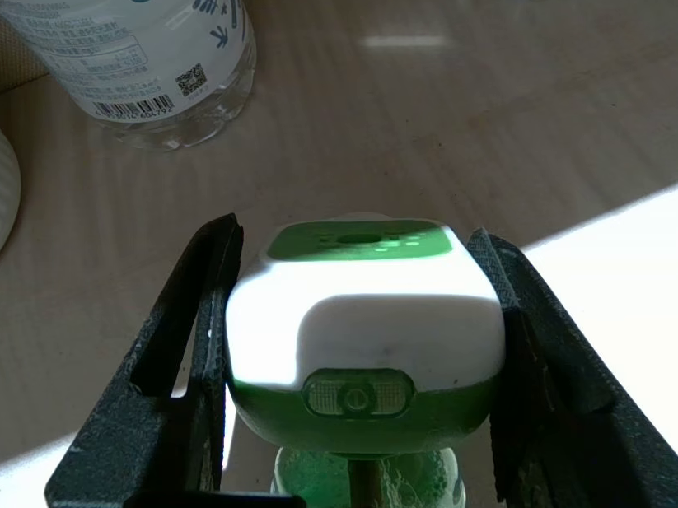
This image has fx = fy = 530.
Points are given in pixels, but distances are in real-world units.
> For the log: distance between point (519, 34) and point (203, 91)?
121 millimeters
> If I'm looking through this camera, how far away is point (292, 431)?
83 millimeters
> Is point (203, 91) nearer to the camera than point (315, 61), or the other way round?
Point (203, 91)
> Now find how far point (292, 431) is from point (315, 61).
163 millimeters
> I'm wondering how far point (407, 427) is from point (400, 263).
26 millimeters
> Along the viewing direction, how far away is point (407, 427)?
81 millimeters
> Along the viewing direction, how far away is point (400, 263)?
87 millimeters
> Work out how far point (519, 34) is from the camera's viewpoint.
205 millimeters
